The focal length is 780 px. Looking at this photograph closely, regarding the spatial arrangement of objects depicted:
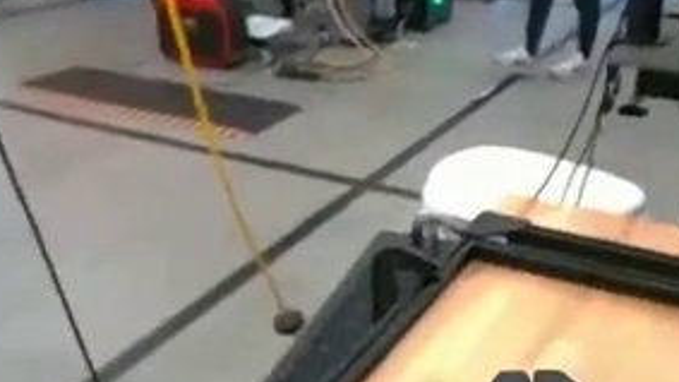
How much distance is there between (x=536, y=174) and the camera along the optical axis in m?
1.566

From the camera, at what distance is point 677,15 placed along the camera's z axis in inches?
44.07

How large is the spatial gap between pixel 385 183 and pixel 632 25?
6.468 ft

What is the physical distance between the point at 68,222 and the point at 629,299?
7.967 feet

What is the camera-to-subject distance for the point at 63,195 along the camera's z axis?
3055mm

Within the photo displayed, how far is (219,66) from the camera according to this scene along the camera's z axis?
4.406 m

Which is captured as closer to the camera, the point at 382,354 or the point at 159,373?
the point at 382,354

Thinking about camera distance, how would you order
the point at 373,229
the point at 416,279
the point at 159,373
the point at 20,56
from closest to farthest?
1. the point at 416,279
2. the point at 159,373
3. the point at 373,229
4. the point at 20,56

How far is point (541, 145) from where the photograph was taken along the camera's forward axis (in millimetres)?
3318

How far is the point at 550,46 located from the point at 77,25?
9.587ft

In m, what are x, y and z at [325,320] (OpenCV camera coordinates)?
(-0.020, 0.204, 1.228)

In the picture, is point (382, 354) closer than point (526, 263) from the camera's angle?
Yes

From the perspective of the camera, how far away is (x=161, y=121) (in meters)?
3.704

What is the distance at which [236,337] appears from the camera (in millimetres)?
2169

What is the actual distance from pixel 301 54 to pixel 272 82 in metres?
0.364

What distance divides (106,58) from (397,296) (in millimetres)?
4127

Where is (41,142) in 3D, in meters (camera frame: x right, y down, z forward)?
(-1.221, -0.186, 3.532)

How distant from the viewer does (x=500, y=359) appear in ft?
2.189

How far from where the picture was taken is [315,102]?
12.758 ft

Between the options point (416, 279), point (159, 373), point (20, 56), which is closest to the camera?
point (416, 279)

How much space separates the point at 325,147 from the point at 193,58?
139.4 cm

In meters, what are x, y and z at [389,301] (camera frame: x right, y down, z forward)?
(0.052, 0.113, 0.788)

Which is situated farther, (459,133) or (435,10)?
(435,10)
